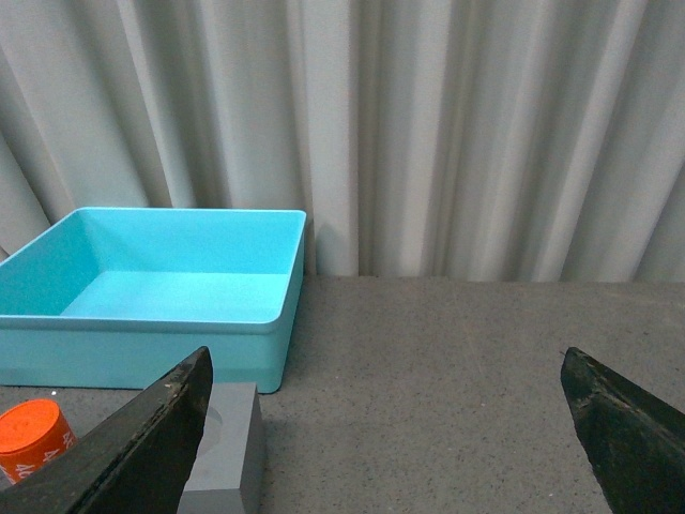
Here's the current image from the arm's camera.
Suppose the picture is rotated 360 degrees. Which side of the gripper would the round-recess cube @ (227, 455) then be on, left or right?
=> Left.
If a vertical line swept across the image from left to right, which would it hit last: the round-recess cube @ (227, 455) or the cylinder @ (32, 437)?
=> The round-recess cube.
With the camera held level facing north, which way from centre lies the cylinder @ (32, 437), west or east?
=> West.
